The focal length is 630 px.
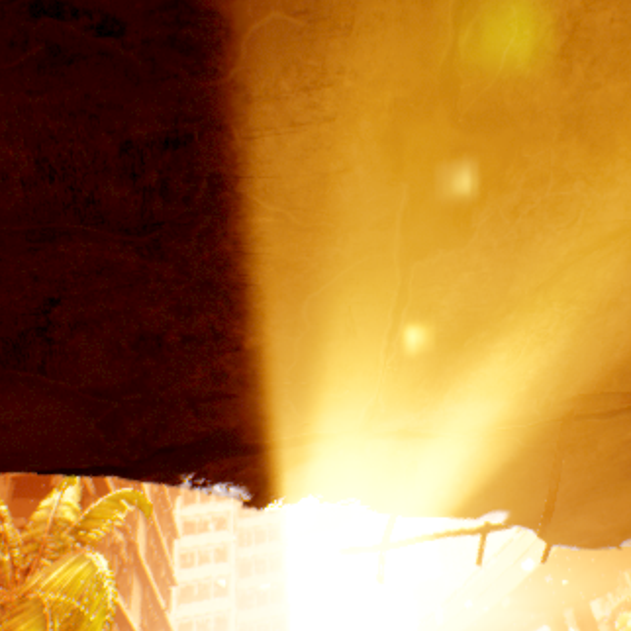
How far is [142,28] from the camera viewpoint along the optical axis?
0.99 m

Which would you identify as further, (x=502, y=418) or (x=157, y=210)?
(x=502, y=418)

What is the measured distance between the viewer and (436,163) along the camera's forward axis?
3.95ft

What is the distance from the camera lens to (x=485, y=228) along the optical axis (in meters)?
1.36

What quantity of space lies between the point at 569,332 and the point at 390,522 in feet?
5.41

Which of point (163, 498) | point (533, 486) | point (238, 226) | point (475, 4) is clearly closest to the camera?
point (475, 4)

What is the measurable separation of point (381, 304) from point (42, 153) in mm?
780

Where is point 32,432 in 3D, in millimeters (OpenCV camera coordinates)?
(-708, 292, 1833)

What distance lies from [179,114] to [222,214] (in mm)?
241

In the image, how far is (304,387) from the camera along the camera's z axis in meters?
1.81

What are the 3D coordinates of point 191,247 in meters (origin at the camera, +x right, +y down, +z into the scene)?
(-0.25, -0.15, 1.38)

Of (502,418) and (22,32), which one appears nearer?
(22,32)

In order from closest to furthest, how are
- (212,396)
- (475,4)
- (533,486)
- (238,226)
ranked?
1. (475,4)
2. (238,226)
3. (212,396)
4. (533,486)

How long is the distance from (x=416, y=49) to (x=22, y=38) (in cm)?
59

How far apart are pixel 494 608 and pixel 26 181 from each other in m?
65.0

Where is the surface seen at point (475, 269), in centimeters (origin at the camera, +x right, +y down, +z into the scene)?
(39, -11, 146)

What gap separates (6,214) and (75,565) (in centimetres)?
1410

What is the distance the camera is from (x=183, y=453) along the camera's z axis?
2.06 metres

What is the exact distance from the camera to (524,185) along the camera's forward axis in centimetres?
127

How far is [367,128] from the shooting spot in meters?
1.14

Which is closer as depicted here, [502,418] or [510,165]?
[510,165]

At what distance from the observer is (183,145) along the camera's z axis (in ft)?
3.77

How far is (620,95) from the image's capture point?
112cm
